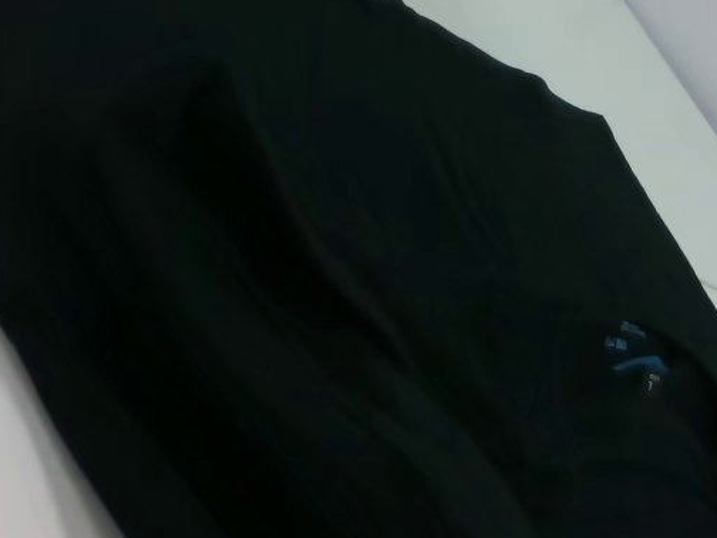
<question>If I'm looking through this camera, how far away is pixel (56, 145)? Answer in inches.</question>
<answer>9.4</answer>
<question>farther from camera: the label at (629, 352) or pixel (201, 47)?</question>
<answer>label at (629, 352)</answer>
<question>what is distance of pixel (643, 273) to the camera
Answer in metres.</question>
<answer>0.525</answer>
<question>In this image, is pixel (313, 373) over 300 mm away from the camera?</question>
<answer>no</answer>
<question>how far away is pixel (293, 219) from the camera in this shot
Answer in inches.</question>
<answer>11.5</answer>
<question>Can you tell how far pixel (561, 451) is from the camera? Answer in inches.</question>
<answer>13.0</answer>
